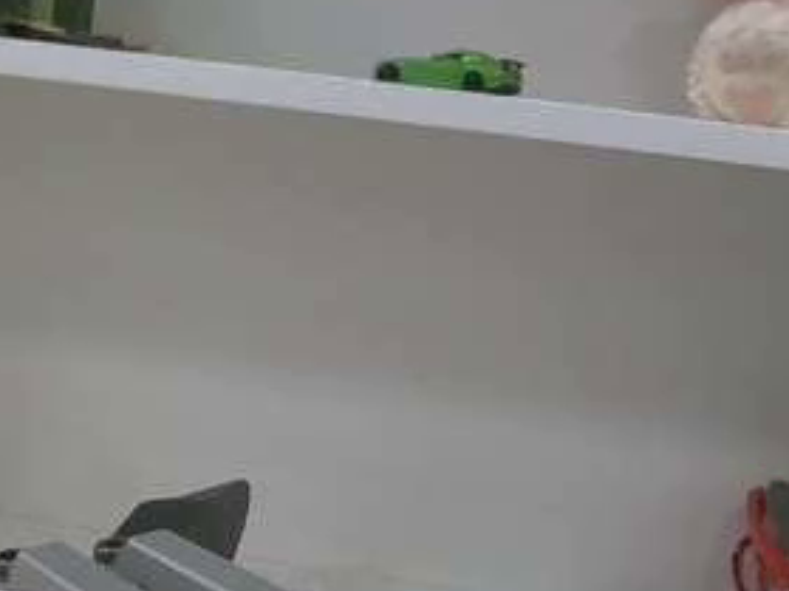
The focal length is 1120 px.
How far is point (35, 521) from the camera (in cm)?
82.4
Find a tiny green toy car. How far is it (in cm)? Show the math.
Position in the image: (459, 69)
Endpoints: (384, 61), (522, 77)
Apparent span = √((522 - 384)² + (77 - 61)²) = 139 px
True span ≈ 7.8 cm
Distance = focal length × true span / apparent span = 1120 × 7.8 / 139 = 62.8 cm
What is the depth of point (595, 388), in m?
0.772
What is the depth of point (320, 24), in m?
0.774
